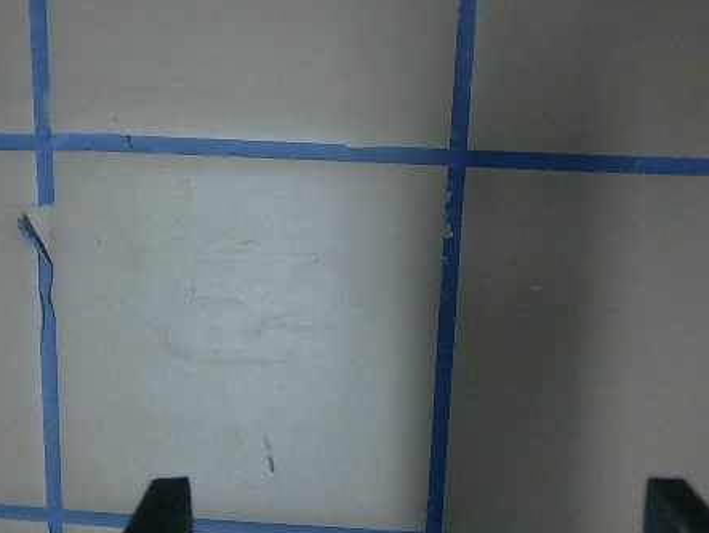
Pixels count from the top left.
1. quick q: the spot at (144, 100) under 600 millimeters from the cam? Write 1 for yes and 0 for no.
1
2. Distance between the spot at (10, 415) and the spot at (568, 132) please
roughly 383 millimeters
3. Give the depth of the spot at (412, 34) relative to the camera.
roughly 407 millimeters
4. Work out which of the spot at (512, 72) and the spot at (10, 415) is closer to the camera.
the spot at (512, 72)
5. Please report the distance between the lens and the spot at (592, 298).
roughly 436 millimeters
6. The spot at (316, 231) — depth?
roughly 436 millimeters
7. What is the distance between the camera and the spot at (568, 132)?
roughly 415 millimeters
